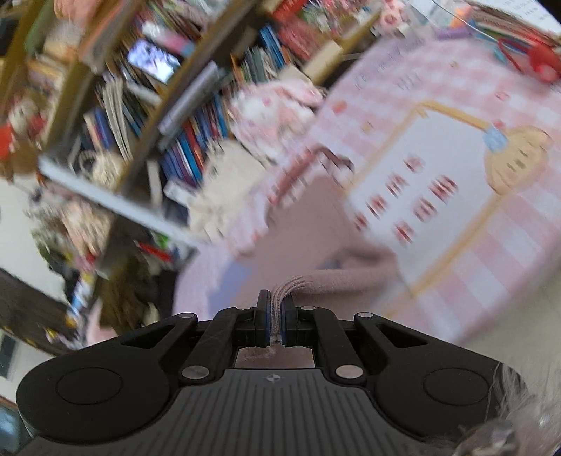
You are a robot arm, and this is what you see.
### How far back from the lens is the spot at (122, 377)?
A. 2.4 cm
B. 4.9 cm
B. 4.9 cm

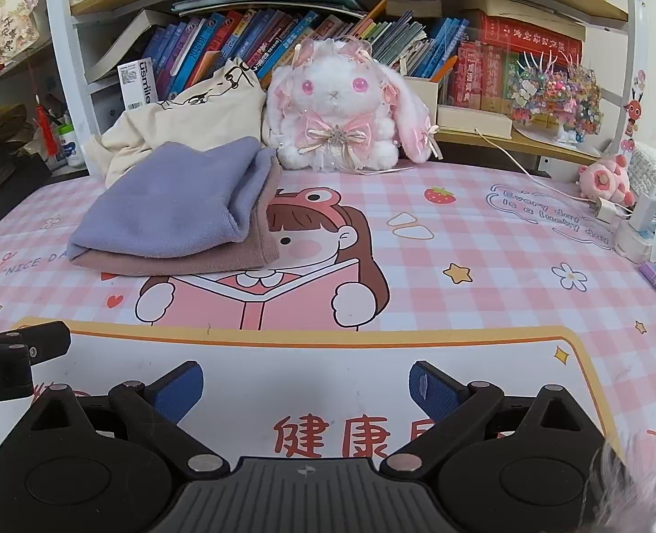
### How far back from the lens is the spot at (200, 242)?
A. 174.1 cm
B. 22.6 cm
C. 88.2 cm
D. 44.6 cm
B. 22.6 cm

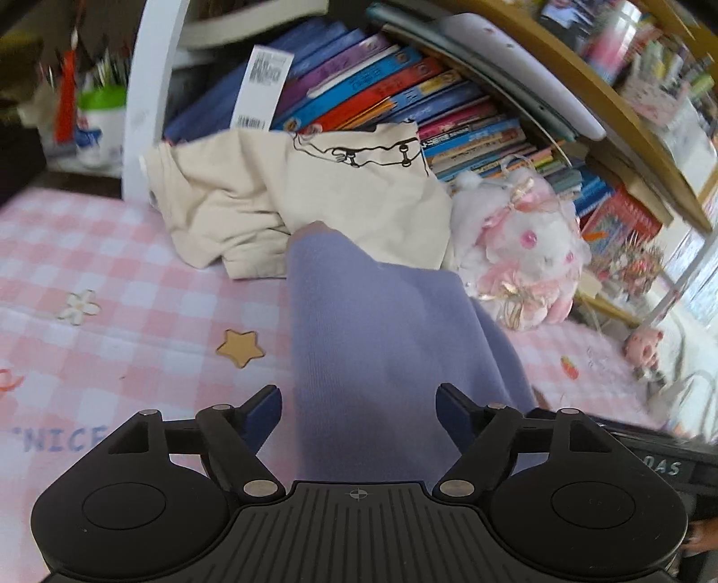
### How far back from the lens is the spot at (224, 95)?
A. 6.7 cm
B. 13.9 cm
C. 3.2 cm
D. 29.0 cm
D. 29.0 cm

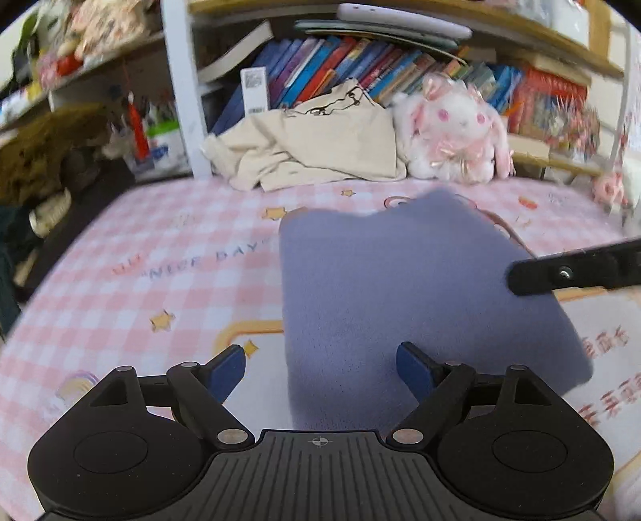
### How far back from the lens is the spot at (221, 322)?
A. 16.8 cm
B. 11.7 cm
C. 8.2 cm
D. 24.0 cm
D. 24.0 cm

